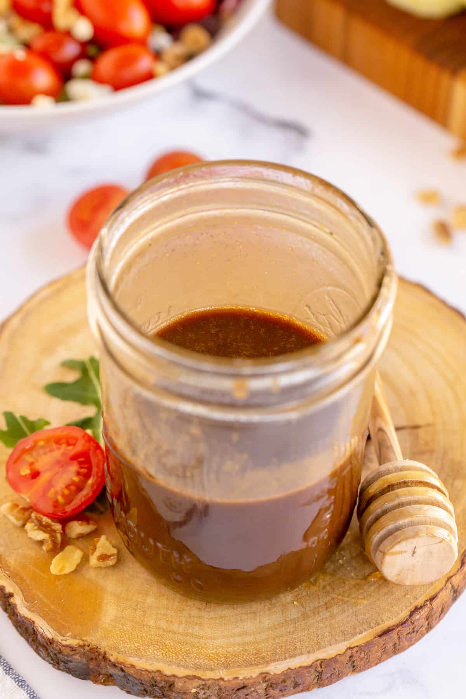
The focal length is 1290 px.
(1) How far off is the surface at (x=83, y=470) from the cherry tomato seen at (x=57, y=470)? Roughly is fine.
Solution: 1cm
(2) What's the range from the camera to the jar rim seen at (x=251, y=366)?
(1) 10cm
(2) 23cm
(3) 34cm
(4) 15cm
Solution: 3
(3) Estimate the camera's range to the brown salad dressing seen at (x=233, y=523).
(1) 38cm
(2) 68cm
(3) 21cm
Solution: 1
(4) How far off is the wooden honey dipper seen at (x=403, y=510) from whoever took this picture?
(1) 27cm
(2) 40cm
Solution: 2
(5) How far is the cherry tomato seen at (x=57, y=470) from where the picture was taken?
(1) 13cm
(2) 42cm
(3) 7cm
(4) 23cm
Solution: 2
